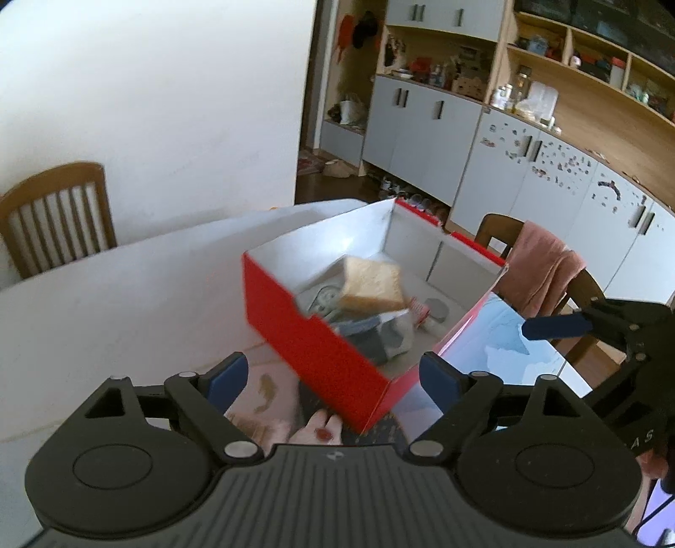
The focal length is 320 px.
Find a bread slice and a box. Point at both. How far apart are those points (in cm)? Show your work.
Bread slice: pixel (371, 290), depth ≈ 40.0 cm
Box: pixel (446, 267), depth ≈ 45.5 cm
Difference in the image plane ≈ 12.6 cm
Depth difference = 45.5 - 40.0 = 5.5 cm
Total distance = sqrt(difference in the image plane^2 + depth difference^2) = sqrt(12.6^2 + 5.5^2) = 13.7 cm
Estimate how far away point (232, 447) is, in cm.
6.1
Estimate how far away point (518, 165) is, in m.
1.591
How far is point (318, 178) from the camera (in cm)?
262.8
